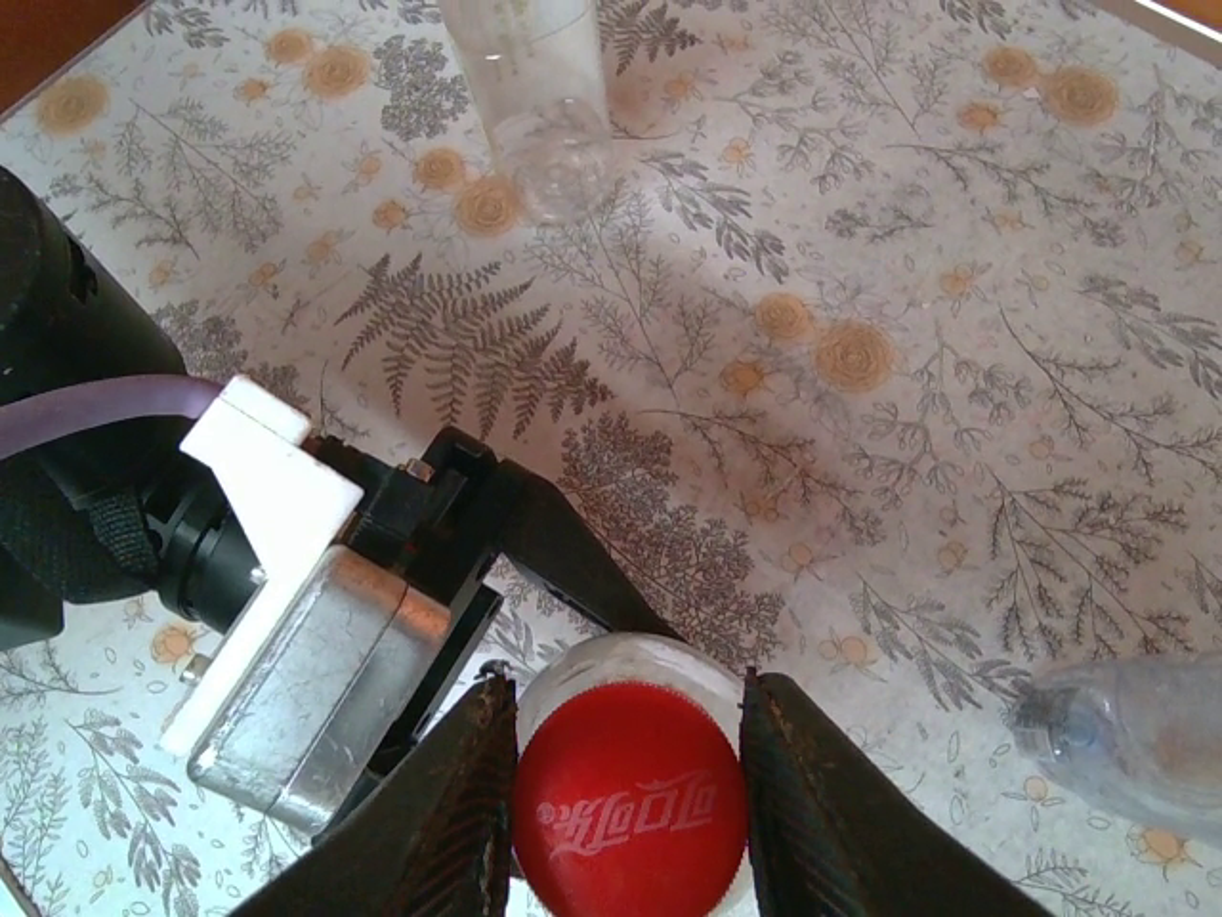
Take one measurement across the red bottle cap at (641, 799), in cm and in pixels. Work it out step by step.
True size ≈ 2.7 cm
Edges: (514, 799), (745, 799)
Apparent size = 745 - 514 = 231 px
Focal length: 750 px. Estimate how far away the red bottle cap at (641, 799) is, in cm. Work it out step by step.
Distance = focal length * true size / apparent size = 750 * 2.7 / 231 = 8.8 cm
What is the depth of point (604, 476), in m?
0.362
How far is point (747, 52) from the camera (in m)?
0.433
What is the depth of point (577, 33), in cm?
30.3
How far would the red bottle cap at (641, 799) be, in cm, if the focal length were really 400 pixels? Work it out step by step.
Distance = focal length * true size / apparent size = 400 * 2.7 / 231 = 4.7 cm
